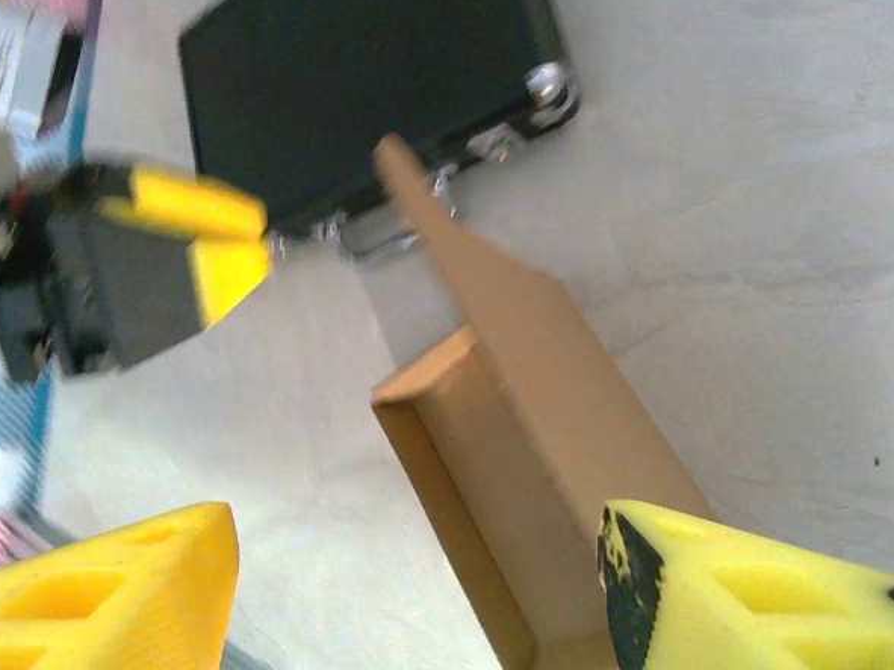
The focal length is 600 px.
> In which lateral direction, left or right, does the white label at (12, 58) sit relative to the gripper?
Left.
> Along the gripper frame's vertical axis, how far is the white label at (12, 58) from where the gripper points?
6.1 centimetres up.
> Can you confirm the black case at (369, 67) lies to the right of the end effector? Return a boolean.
False
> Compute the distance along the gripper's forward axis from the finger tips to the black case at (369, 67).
Approx. 35.2 centimetres.
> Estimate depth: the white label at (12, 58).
Approx. 19.5 centimetres.
